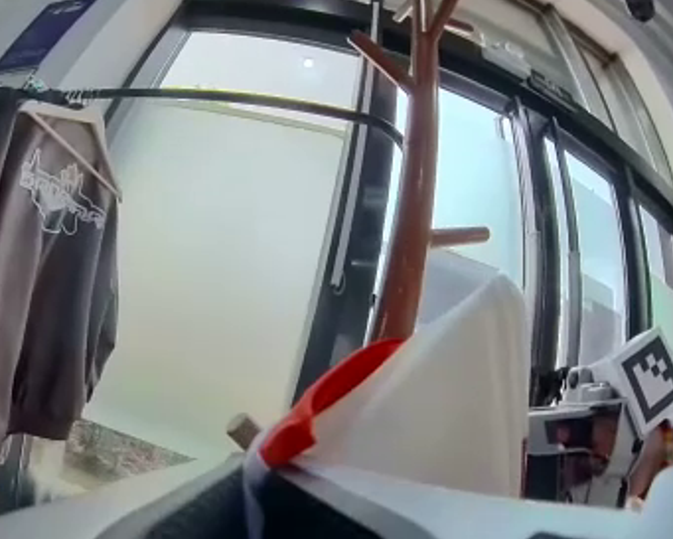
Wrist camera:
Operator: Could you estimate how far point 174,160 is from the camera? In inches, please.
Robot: 38.9 in
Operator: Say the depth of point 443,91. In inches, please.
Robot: 55.0 in
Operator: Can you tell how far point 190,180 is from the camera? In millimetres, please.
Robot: 978 mm
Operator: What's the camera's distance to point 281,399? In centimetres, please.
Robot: 84.0 cm
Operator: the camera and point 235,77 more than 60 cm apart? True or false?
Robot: true
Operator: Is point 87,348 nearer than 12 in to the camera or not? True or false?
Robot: false
